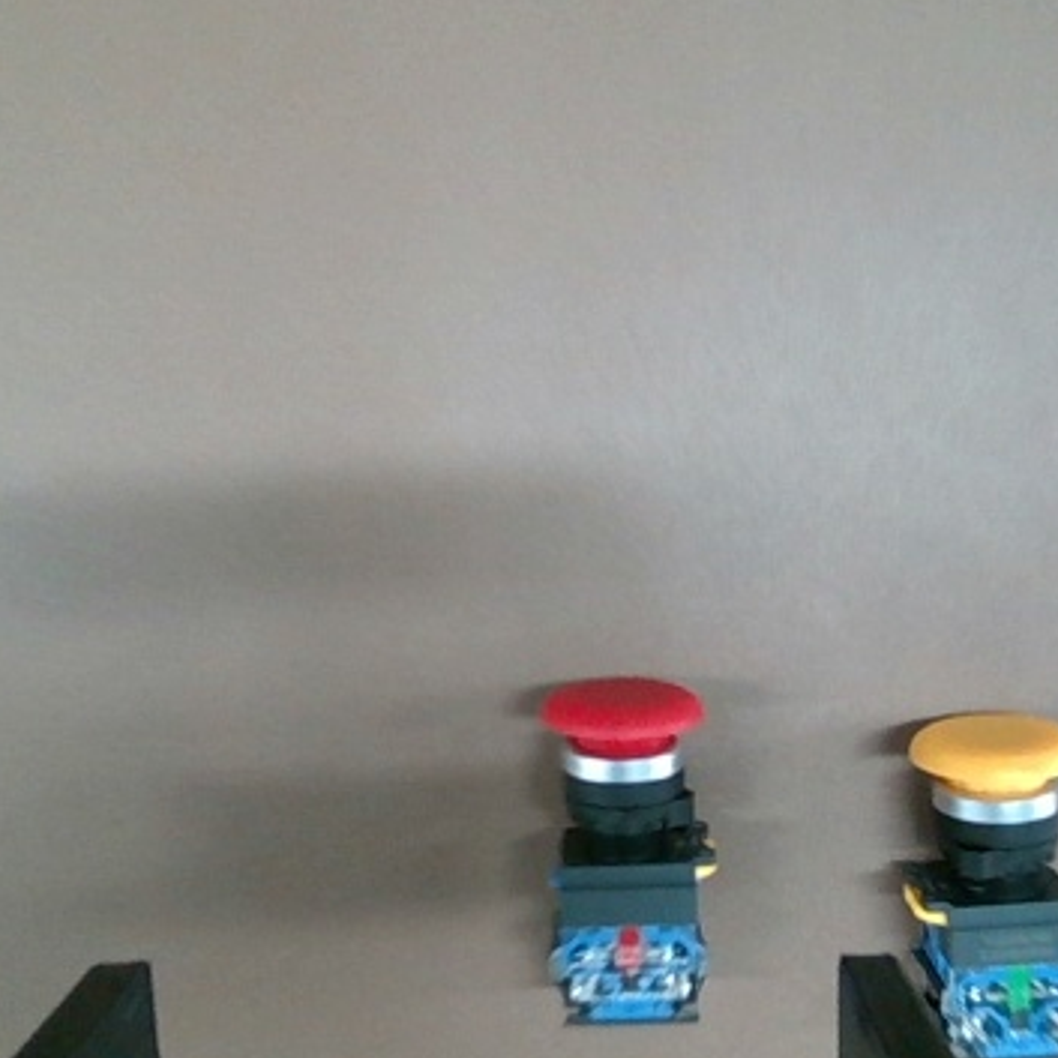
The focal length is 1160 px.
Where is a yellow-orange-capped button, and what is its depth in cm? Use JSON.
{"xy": [990, 753], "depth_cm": 26.9}
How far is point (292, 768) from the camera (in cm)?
29.6
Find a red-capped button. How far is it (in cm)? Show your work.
Location: (615, 717)
Edge pixels: (543, 719), (699, 719)
Size in the image = 699 − 543 = 156 px
True size ≈ 3.6 cm
Depth = focal length × true size ÷ size in the image = 1160 × 3.6 ÷ 156 = 26.8 cm
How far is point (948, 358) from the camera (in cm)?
28.4
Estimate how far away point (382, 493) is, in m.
0.290
